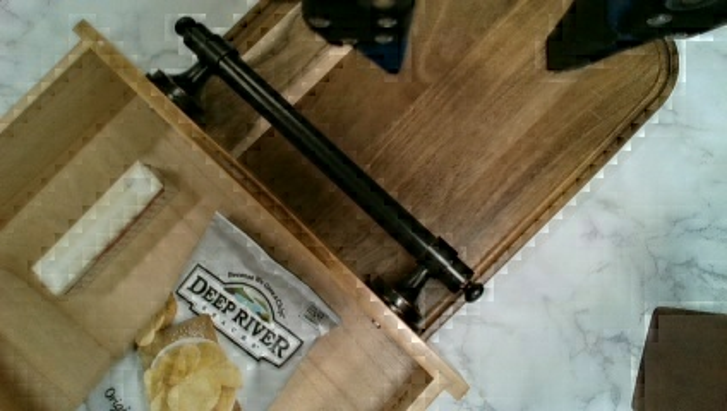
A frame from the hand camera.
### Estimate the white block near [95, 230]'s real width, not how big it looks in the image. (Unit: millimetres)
Probably around 30 millimetres.

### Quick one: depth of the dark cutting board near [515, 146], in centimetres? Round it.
It's 45 centimetres away.

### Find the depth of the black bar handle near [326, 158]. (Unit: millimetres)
The black bar handle near [326, 158] sits about 381 millimetres away.

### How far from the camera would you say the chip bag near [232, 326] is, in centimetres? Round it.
The camera is 39 centimetres from the chip bag near [232, 326].

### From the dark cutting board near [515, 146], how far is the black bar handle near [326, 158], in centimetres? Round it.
17 centimetres

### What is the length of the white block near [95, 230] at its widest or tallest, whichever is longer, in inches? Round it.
Maybe 4 inches.

